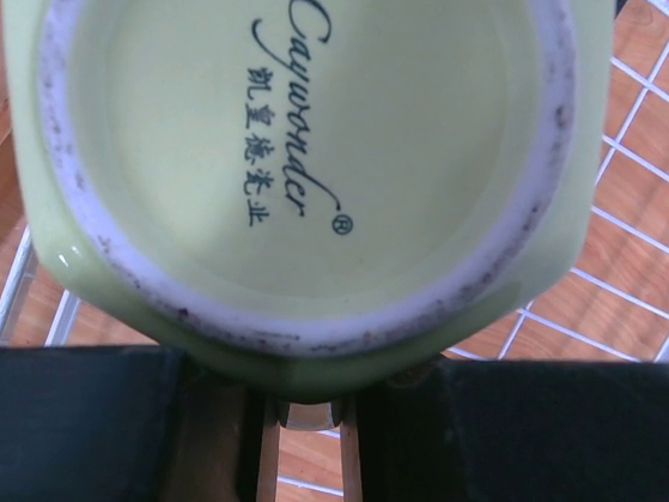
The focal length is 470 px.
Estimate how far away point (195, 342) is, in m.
0.062
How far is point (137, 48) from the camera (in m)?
0.061
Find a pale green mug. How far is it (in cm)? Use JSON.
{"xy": [309, 147], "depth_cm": 6.3}
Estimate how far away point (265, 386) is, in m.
0.063
